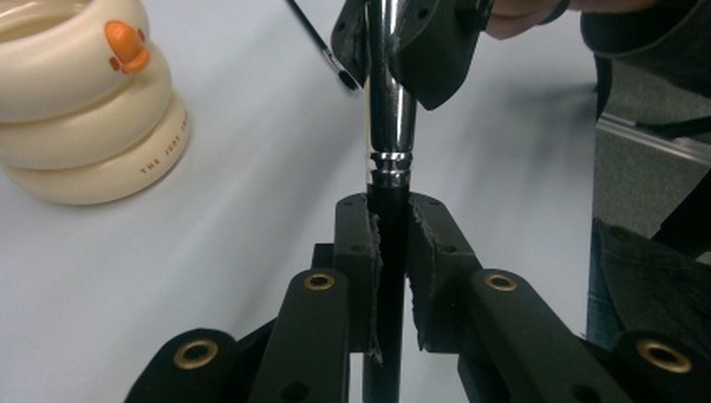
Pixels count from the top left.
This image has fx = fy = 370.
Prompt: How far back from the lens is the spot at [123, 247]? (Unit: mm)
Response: The range from the camera to the spot at [123, 247] is 205 millimetres.

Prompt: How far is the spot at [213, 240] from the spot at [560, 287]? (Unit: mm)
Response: A straight line from the spot at [213, 240] to the spot at [560, 287] would be 204 millimetres long.

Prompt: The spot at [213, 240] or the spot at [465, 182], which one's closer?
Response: Of the spot at [465, 182] and the spot at [213, 240], nearest the camera position is the spot at [213, 240].

